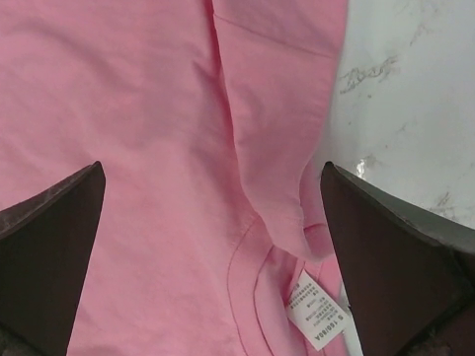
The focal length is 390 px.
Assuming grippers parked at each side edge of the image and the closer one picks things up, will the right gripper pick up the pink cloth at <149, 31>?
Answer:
no
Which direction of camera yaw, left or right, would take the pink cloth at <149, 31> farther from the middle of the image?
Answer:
right
